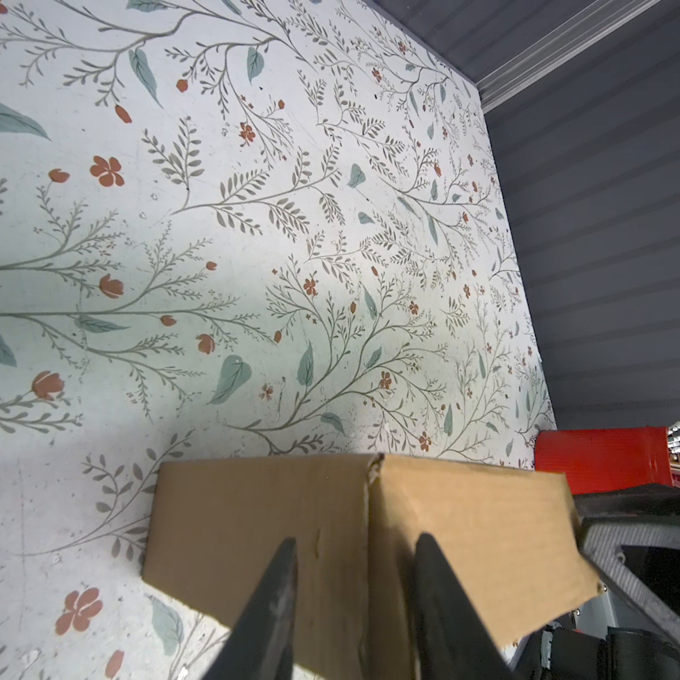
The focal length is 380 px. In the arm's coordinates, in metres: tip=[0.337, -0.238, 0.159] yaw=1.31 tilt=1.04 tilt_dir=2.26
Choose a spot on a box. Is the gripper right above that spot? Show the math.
Box: pixel (258, 518)
Where the gripper would land: (351, 561)
Gap right in the picture ≈ 0.003 m
Gap up in the picture ≈ 0.006 m
Picture right, in the arm's axes = (cos(yaw), sin(yaw)) = (cos(1.31), sin(1.31)) = (0.258, 0.966)
Picture up, in the arm's axes = (-sin(yaw), cos(yaw)) = (-0.966, 0.258)
Move = gap right × picture right + gap up × picture up = 0.003 × (0.258, 0.966) + 0.006 × (-0.966, 0.258) = (-0.005, 0.004) m
New position = tip + move = (0.337, -0.238) + (-0.005, 0.004) = (0.332, -0.234) m
Distance to move = √((-0.005)² + 0.004²) = 0.006 m
Lined up (within 0.02 m)? 0.006 < 0.02, so yes
